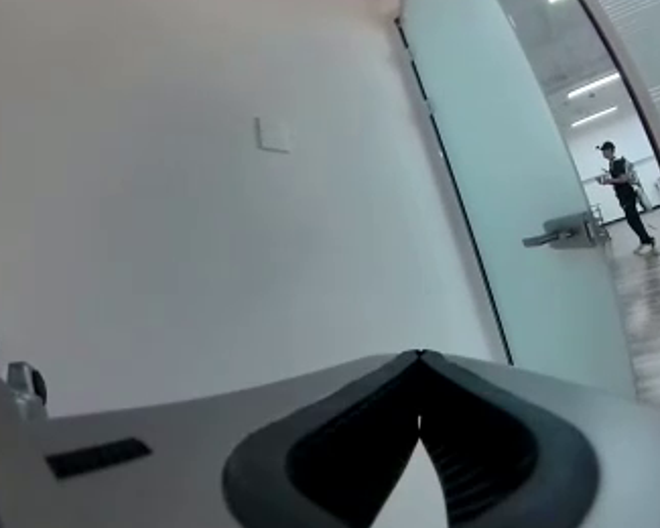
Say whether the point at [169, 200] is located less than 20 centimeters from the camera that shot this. no
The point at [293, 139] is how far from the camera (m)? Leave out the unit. 0.806
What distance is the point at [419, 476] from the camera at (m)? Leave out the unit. 0.836
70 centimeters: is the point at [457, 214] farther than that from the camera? yes
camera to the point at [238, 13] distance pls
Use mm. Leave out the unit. 728
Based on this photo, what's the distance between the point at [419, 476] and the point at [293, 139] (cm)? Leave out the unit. 104.1
